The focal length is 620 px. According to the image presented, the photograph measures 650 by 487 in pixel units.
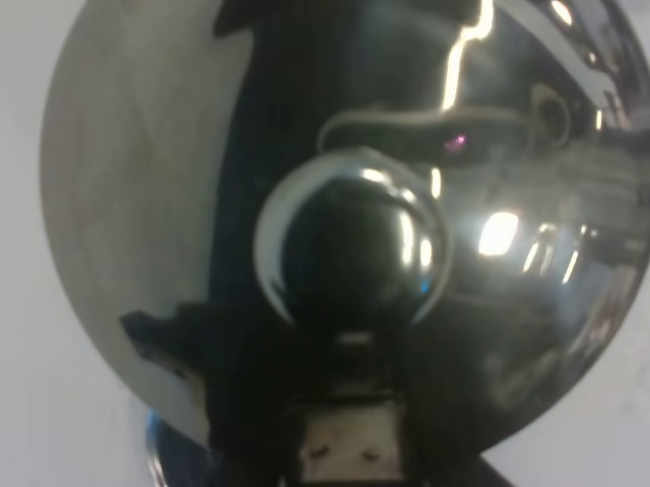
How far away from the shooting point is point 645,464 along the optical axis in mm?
252

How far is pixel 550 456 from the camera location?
27.0 cm

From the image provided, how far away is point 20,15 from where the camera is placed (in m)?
0.31

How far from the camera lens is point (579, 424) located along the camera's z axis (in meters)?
0.26

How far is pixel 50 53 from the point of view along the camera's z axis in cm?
30.8
